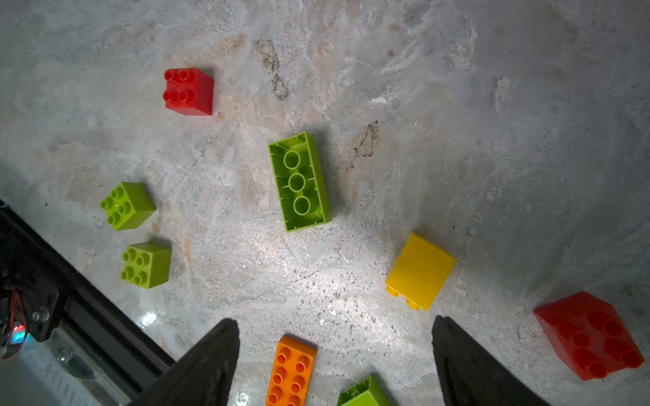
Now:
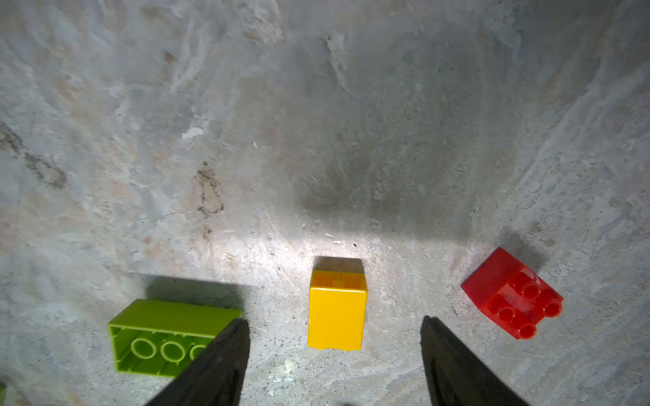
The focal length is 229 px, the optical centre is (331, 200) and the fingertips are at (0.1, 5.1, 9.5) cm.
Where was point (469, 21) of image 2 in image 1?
[612, 103]
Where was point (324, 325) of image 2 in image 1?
[407, 272]
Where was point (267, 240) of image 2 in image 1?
[388, 191]
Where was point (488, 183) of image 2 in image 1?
[591, 228]
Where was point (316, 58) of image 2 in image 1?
[485, 87]
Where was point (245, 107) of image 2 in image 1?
[422, 98]
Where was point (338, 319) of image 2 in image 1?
[421, 272]
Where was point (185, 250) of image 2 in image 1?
[328, 172]
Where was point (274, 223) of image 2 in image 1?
[400, 181]
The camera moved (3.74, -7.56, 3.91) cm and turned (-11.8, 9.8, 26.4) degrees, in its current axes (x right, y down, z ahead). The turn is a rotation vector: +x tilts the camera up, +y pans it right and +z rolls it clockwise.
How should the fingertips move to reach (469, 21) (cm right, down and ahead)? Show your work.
Match in image 1: (612, 103)
Lens distortion: small
With the camera's turn undone = (612, 103) rotated by (11.8, -9.8, -26.4) degrees = (489, -47)
Disparity in y = -47 − 21 = -68 px
Pixels from centre = -47 − 200 = -247 px
Depth = (focal length × move down − pixels from centre × move ahead) / disparity = (229 × (-7.56) − (-247) × 3.91) / (-68) = (-1731.24 − (-965.77)) / (-68) = -765.47 / (-68) = 11.3 cm
Right of the camera ≈ 6.9 cm
Down from the camera ≈ -8.3 cm
From the fingertips = (right, down, depth) − fingertips = (6.9, -8.3, 11.3) − (0.1, 5.1, 9.5) = (6.8, -13.4, 1.8) cm
Between the fingers? no
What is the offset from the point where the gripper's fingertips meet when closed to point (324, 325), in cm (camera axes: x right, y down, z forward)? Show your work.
Match in image 1: (407, 272)
Lens distortion: small
With the camera's turn undone = (407, 272) rotated by (11.8, -9.8, -26.4) degrees = (377, 193)
Disparity in y = 193 − 325 = -132 px
Pixels from centre = 193 − 200 = -7 px
Depth = (focal length × move down − pixels from centre × move ahead) / disparity = (229 × (-7.56) − (-7) × 3.91) / (-132) = (-1731.24 − (-27.37)) / (-132) = -1703.87 / (-132) = 12.9 cm
Right of the camera ≈ -0.4 cm
Down from the camera ≈ 6.6 cm
From the fingertips = (right, down, depth) − fingertips = (-0.4, 6.6, 12.9) − (0.1, 5.1, 9.5) = (-0.5, 1.5, 3.4) cm
Between the fingers? no
